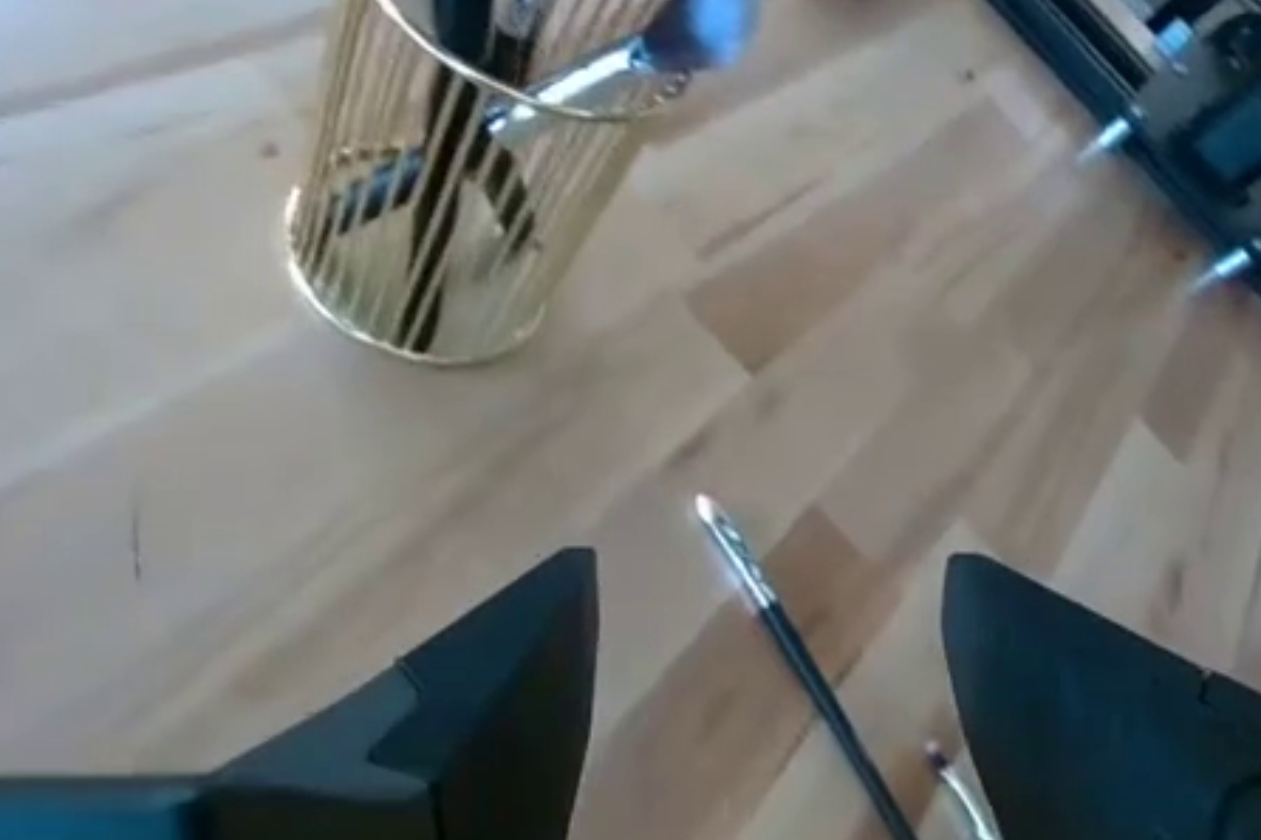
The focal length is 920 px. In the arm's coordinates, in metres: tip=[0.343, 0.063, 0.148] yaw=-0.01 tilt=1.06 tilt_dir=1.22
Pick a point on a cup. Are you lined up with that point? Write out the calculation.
Cup: at (465, 179)
Where the gripper would land if lowered straight down: (438, 835)
Gap right in the picture ~ -0.038 m, after correcting for the viewing angle (in raw pixels, the point is right of the landing spot)
Gap up in the picture ~ 0.122 m
Picture right, in the arm's axes = (cos(yaw), sin(yaw)) = (cos(-0.01), sin(-0.01)) = (1.000, -0.010)
Picture up, in the arm's axes = (-sin(yaw), cos(yaw)) = (0.010, 1.000)
Move = gap right * picture right + gap up * picture up = -0.038 * (1.000, -0.010) + 0.122 * (0.010, 1.000) = (-0.037, 0.122) m
Target = tip + move = (0.343, 0.063) + (-0.037, 0.122) = (0.306, 0.185) m
Distance to move = sqrt((-0.037)**2 + 0.122**2) = 0.127 m
Lined up (within 0.02 m)? 0.127 >= 0.02, so no
